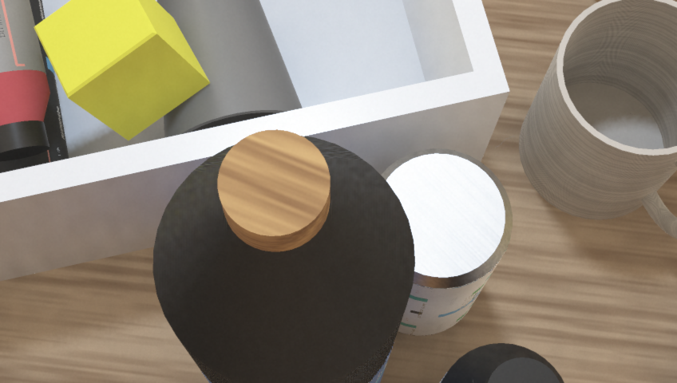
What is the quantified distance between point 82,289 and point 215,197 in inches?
11.70

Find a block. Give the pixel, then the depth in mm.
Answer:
(121,61), 501 mm

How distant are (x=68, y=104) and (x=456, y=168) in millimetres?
254

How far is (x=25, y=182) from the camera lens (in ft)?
1.59

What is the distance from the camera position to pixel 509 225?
19.01 inches

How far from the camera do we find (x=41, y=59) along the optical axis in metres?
0.54

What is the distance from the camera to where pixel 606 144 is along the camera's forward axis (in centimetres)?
51.0

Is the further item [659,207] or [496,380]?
[659,207]

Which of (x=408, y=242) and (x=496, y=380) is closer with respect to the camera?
(x=408, y=242)

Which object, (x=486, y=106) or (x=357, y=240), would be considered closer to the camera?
(x=357, y=240)

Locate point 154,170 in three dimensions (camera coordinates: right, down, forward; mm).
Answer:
(-84, -10, 491)

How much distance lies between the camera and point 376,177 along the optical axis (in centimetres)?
36.3

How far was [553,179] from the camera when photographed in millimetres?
583

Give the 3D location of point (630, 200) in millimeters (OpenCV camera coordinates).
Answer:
(157, 5, 579)

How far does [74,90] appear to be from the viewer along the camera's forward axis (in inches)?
19.77

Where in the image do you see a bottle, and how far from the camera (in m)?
(285, 263), 0.305 m

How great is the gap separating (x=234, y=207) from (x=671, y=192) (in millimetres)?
397

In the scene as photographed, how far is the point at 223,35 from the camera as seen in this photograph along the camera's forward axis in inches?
22.04

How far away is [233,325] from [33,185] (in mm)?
193
